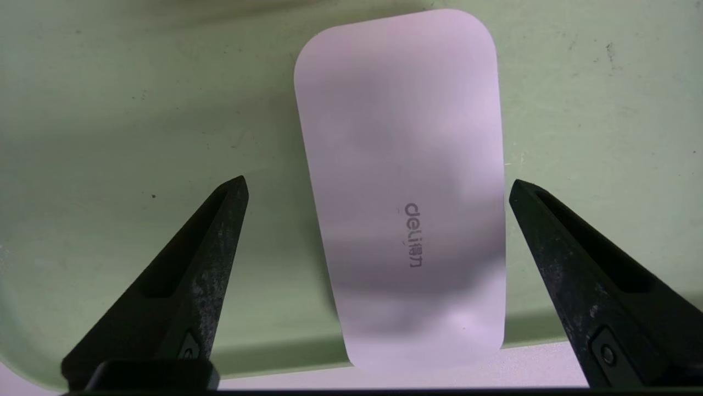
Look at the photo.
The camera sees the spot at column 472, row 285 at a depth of 12.2 centimeters.
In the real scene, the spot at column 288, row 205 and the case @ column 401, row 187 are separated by 5.5 centimeters, point to point.
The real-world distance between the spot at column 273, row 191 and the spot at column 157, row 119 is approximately 5.3 centimeters.
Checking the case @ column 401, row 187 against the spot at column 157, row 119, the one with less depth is the case @ column 401, row 187.
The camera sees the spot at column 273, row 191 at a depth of 14.5 centimeters.
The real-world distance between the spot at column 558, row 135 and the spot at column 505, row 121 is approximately 2.2 centimeters.
